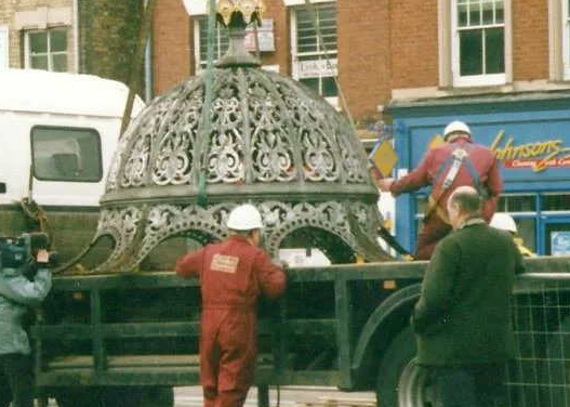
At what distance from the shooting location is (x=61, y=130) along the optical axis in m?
15.1

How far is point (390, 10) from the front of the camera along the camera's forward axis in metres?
30.9

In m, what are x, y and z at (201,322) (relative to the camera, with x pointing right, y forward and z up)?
(-0.56, 11.91, -0.79)

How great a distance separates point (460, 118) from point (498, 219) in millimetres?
18161

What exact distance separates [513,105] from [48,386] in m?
16.8

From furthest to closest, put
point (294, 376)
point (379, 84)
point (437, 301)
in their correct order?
point (379, 84) > point (294, 376) > point (437, 301)

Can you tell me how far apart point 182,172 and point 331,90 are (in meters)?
19.0

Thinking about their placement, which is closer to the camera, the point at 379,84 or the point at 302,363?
the point at 302,363

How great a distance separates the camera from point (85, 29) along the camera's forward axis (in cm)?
3450

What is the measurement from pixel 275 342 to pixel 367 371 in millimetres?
753

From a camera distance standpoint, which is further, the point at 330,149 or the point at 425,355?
the point at 330,149

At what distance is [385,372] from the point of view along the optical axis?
37.6 feet

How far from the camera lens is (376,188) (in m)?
13.5

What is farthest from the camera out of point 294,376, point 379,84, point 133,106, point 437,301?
point 379,84

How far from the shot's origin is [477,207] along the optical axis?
10.1m

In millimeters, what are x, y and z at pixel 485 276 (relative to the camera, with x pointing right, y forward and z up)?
(1117, 9904, -407)

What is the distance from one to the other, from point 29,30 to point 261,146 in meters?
23.3

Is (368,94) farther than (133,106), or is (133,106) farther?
(368,94)

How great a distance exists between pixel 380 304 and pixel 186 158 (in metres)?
2.12

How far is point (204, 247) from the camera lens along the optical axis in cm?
1244

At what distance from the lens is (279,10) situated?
106 feet

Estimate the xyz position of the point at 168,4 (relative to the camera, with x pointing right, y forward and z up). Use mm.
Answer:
(-2215, 33969, 3764)

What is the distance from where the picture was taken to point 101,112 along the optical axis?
15521mm
